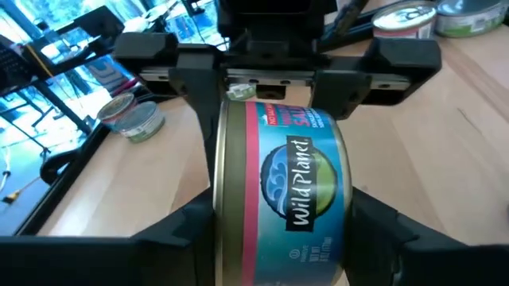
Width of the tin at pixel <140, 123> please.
78 mm.
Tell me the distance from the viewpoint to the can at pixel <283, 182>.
81 mm.
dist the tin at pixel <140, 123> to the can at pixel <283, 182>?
430 mm.
